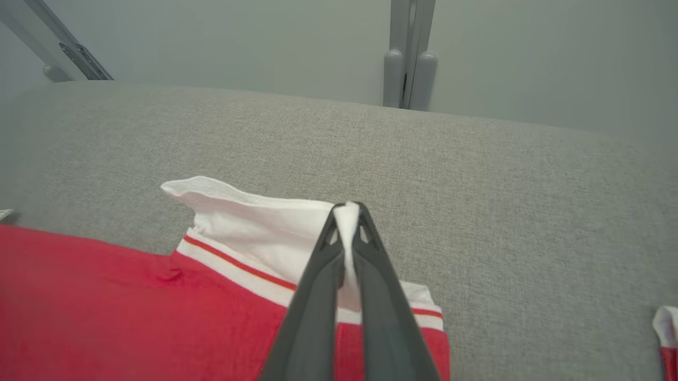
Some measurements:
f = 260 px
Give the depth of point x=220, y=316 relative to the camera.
Depth: 6.3 inches.

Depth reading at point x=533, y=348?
5.5 inches.

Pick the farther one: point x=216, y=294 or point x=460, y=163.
Farther: point x=460, y=163

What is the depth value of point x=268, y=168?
8.9 inches or so.

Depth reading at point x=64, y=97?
Around 13.3 inches.

